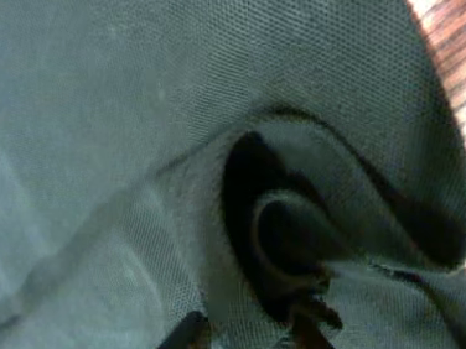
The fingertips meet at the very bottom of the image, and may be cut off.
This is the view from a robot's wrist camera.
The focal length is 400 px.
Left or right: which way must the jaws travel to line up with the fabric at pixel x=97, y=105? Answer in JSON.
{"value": "left"}

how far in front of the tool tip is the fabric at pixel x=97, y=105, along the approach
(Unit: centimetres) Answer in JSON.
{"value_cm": 3.2}

